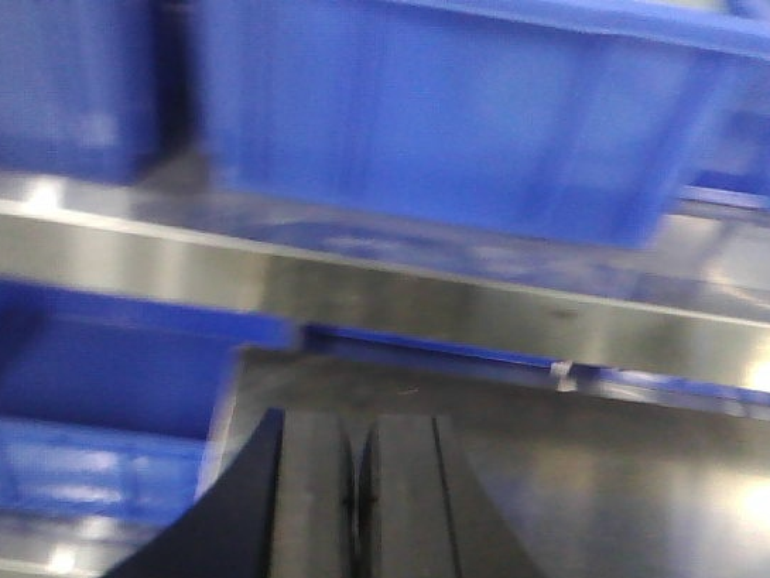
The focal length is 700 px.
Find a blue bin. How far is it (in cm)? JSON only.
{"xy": [547, 119], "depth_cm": 43.9}
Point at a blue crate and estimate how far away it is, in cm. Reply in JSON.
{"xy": [38, 85], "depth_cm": 42.0}
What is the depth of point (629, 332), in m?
0.458
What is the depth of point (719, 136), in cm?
53.1
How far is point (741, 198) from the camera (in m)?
0.581
